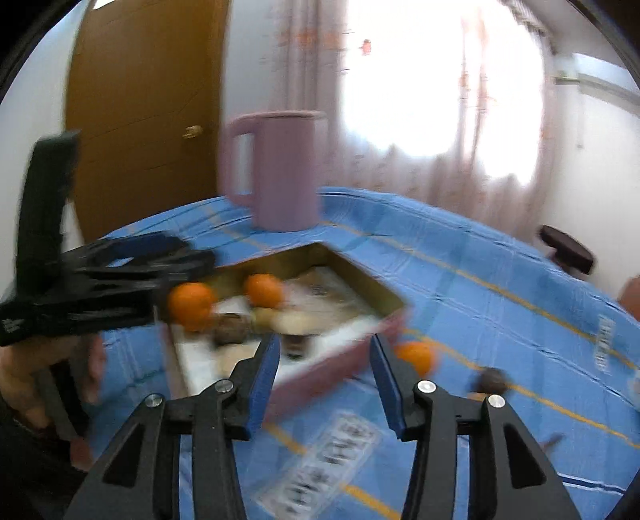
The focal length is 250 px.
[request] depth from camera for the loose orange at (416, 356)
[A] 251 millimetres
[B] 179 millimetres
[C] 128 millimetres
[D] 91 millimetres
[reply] [B] 179 millimetres
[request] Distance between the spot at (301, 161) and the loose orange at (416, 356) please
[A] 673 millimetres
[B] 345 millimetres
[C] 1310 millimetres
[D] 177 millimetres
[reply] [B] 345 millimetres
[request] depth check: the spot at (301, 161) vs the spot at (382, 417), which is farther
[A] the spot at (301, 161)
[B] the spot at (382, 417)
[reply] [A] the spot at (301, 161)
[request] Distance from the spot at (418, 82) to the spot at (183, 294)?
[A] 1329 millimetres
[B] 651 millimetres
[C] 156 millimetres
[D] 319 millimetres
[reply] [A] 1329 millimetres
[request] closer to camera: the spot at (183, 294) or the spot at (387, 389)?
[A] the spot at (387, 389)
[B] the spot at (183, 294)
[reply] [A] the spot at (387, 389)
